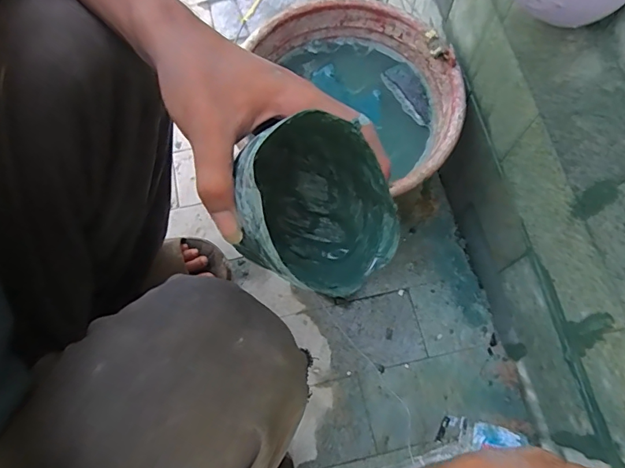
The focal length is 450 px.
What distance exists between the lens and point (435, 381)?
595 mm

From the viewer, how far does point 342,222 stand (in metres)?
0.283

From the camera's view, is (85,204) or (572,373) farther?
(572,373)

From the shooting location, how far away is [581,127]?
1.193 feet

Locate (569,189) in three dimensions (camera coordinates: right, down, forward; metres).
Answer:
(0.225, -0.039, 0.395)

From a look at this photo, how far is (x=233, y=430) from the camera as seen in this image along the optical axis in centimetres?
22.6

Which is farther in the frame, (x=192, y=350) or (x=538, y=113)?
(x=538, y=113)

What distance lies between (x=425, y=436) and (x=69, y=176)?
1.637 feet

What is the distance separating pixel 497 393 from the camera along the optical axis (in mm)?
585

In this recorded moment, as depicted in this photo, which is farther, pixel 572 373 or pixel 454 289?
pixel 454 289

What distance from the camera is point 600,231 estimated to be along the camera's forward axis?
1.197 feet

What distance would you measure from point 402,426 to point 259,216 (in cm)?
46.6

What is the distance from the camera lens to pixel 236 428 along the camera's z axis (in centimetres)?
22.6

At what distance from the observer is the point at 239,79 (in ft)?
0.790

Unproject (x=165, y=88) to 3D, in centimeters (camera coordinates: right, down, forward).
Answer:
(-7.9, -7.8, 24.8)

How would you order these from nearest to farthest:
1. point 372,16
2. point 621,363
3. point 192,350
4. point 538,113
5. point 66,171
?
point 192,350 → point 66,171 → point 621,363 → point 538,113 → point 372,16

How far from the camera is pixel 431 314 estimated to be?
627 millimetres

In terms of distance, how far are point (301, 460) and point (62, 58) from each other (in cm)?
50.3

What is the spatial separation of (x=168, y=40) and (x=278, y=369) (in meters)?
0.190

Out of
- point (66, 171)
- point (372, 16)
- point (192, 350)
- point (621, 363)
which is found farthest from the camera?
point (372, 16)

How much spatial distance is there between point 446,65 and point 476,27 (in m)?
0.058

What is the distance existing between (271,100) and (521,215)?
0.347m

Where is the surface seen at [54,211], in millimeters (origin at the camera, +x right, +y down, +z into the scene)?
(-198, -17, 349)
